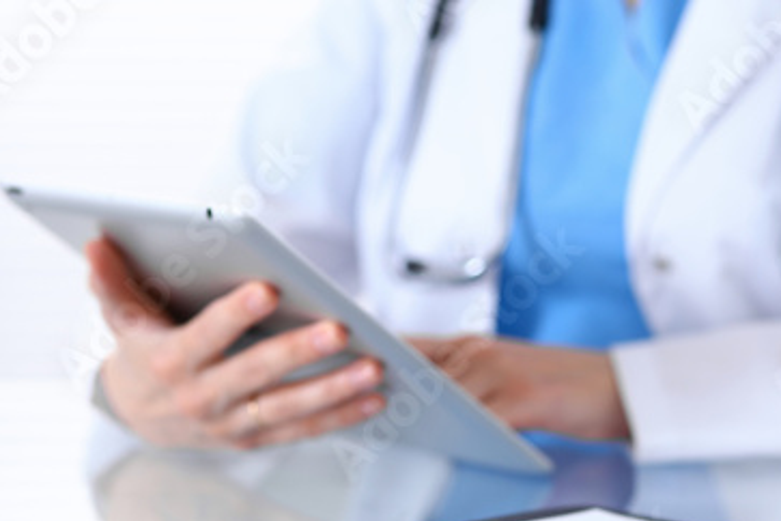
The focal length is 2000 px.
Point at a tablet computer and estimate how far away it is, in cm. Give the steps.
Location: (248, 255)
Endpoints: (3, 186), (549, 466)
Apparent span = √((549 - 3)² + (466 - 186)²) = 614 px
Real span ≈ 26.8 cm
Depth = focal length × real span / apparent span = 2000 × 26.8 / 614 = 87.3 cm
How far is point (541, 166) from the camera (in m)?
1.17
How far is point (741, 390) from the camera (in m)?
0.98
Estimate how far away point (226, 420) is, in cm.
93.7
